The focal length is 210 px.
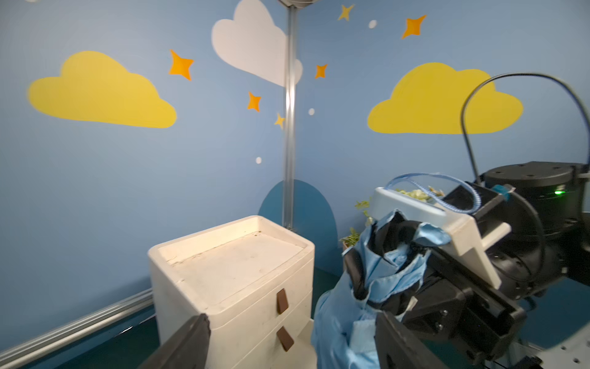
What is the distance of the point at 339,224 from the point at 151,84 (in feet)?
2.32

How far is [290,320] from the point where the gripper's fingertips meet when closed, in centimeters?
34.3

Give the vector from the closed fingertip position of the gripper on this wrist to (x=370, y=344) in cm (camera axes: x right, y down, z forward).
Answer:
(6.3, 5.6, 6.8)

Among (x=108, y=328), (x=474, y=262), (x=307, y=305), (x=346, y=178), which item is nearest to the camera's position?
(x=474, y=262)

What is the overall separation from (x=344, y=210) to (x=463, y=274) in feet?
2.00

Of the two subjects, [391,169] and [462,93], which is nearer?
[462,93]

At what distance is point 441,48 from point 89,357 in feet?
3.52

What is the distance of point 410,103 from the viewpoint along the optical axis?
1.949ft

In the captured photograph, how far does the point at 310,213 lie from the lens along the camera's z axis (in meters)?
0.89

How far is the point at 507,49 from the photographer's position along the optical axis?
18.32 inches

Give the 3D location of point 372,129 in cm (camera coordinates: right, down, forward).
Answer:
(26.5, -21.6, 67.2)

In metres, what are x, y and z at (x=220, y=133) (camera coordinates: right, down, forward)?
(-0.217, -0.193, 0.636)

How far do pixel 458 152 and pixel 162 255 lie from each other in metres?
0.73

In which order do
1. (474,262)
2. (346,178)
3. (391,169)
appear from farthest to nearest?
(346,178) > (391,169) > (474,262)

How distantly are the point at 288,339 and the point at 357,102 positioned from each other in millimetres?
657

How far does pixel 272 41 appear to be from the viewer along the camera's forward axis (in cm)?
70.4

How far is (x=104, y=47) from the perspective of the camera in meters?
0.41

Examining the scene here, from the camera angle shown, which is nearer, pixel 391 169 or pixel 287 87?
pixel 391 169

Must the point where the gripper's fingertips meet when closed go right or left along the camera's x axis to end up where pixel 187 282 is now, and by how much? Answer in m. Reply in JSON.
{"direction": "left", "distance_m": 0.162}

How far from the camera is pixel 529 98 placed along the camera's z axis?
46.0 cm

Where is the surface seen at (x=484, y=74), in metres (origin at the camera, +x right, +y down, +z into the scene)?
(0.461, -0.282, 0.494)

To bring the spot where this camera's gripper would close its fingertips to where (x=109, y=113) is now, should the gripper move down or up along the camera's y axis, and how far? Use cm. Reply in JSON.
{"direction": "up", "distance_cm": 22.4}

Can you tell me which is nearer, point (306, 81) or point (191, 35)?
point (191, 35)

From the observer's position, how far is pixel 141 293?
0.54m

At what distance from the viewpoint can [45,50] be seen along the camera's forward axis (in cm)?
35.7

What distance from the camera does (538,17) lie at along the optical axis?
16.94 inches

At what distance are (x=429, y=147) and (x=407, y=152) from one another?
57 mm
